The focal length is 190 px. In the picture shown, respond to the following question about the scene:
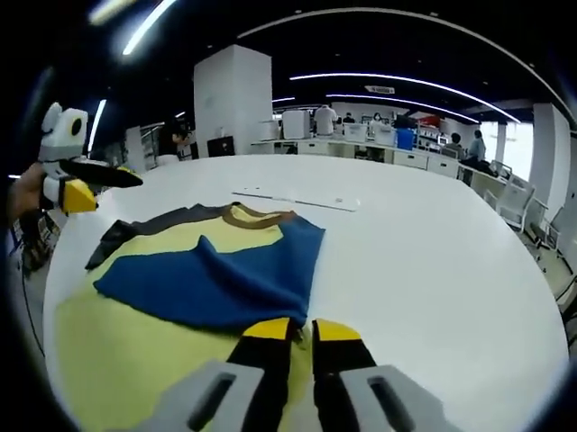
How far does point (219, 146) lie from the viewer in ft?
7.779

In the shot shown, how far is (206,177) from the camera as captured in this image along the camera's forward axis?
2.061 ft

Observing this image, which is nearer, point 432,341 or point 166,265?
point 432,341

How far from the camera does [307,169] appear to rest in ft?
2.049

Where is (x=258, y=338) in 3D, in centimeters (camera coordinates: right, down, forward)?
(-2.0, 5.3, 8.1)

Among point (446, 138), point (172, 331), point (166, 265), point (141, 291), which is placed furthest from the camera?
point (446, 138)

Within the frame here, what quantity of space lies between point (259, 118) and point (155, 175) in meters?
2.316

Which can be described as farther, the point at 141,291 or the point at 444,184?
the point at 444,184

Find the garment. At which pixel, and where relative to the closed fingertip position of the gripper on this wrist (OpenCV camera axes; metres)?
[216,271], offset (-0.098, -0.013, 0.058)

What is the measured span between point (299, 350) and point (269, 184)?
1.384 ft

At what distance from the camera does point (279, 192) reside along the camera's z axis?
1.393ft

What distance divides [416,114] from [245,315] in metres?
6.638

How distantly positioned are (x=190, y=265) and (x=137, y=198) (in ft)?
1.955

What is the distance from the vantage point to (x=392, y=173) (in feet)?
1.980

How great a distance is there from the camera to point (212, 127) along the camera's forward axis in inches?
96.78

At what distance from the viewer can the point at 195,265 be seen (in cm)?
19.8

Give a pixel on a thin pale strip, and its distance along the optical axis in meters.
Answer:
[297,198], 0.382 meters

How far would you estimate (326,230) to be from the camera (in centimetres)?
27.2

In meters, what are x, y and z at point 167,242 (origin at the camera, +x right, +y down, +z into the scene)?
(-0.209, 0.018, 0.251)
